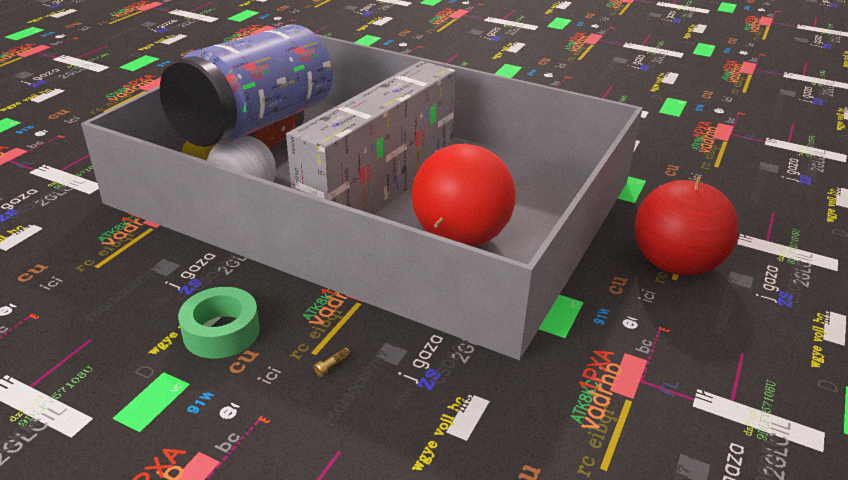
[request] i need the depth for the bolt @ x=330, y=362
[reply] 470 mm
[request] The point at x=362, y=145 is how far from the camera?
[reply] 566 mm
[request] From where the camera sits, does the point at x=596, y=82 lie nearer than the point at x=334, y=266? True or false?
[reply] false
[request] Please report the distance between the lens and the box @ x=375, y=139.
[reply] 578 mm
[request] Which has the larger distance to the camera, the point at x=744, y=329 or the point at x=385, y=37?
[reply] the point at x=385, y=37
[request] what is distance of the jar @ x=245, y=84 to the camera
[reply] 557 mm
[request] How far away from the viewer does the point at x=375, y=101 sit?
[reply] 590 mm
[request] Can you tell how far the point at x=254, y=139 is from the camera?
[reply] 608 mm
